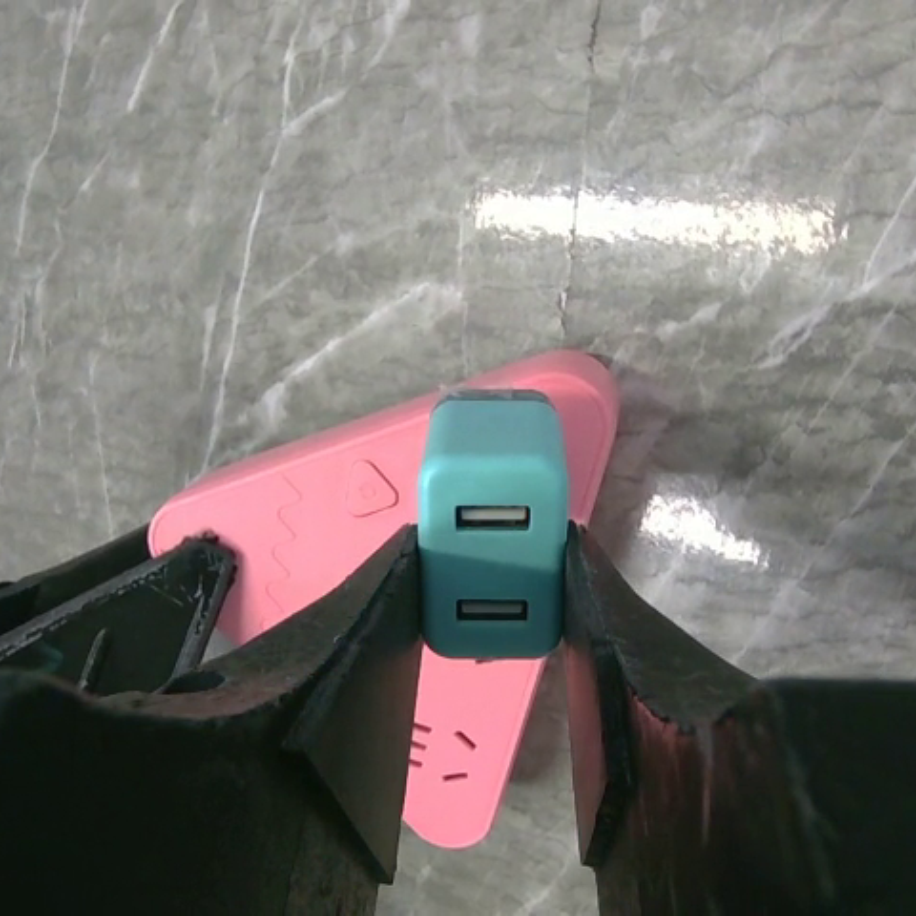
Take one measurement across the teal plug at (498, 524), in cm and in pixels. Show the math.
True size ≈ 2.5 cm
Endpoints: (418, 524), (565, 524)
Size in pixels = 565 - 418 = 147 px
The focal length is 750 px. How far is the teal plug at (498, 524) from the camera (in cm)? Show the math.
Distance from the camera = focal length · true size / size in pixels = 750 · 2.5 / 147 = 12.8 cm
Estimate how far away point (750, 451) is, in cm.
19.4
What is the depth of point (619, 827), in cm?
3.0
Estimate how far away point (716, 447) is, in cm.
19.8
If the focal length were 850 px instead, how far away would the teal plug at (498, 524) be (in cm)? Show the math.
Distance from the camera = focal length · true size / size in pixels = 850 · 2.5 / 147 = 14.5 cm
